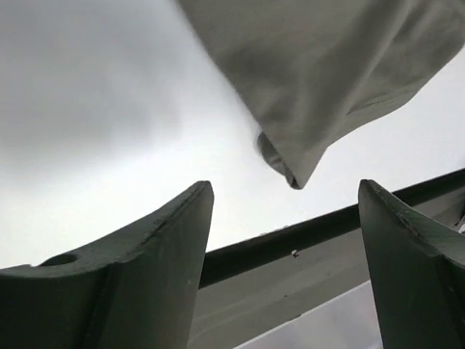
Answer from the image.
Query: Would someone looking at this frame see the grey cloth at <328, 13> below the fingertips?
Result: no
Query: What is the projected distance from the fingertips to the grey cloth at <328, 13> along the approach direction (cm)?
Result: 6.8 cm
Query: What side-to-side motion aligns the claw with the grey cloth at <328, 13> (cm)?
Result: 2.0 cm right
